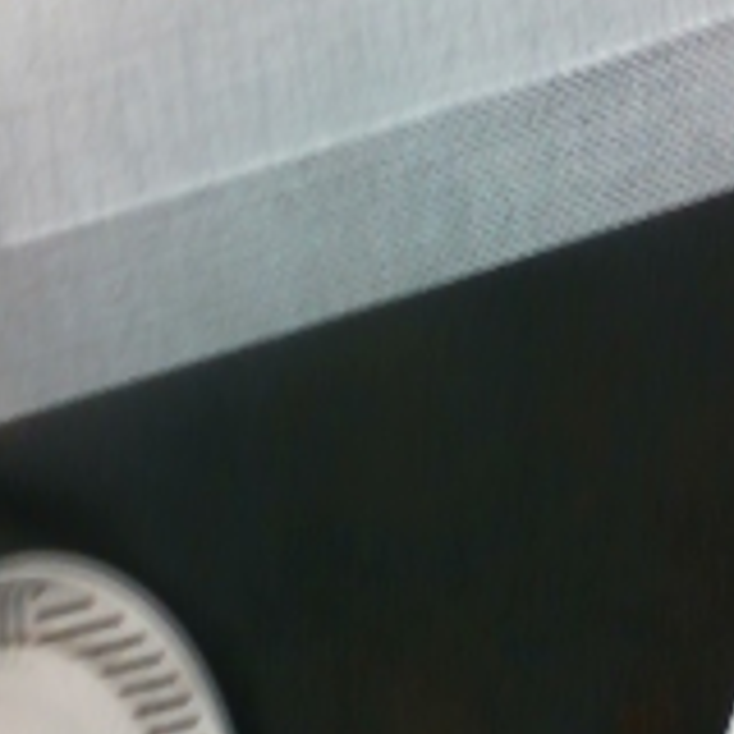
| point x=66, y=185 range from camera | 430 millimeters |
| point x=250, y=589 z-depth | 427 millimeters |
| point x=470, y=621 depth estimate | 426 millimeters |
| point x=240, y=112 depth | 429 millimeters |
